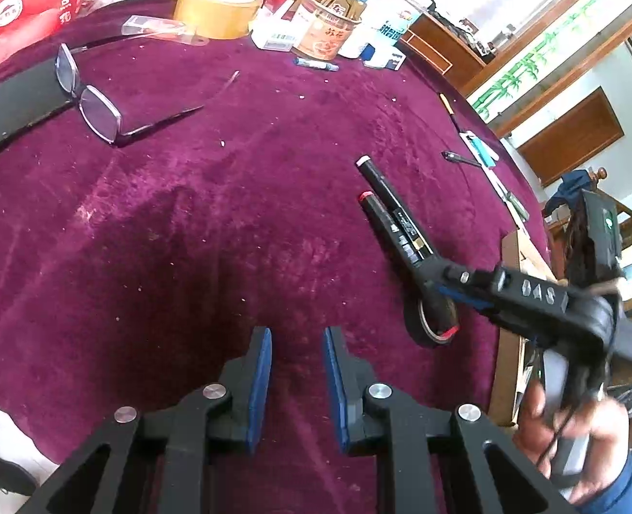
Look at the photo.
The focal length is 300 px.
What is the true 3D distance from the purple worktop at x=214, y=229 to the wooden tray at x=505, y=370? Use cm. -> 33.8 cm
distance camera the point at x=123, y=336
Use cm. -> 13.6 cm
Next: the wooden tray at x=505, y=370 or the purple worktop at x=214, y=229, which is closer to the camera? -> the purple worktop
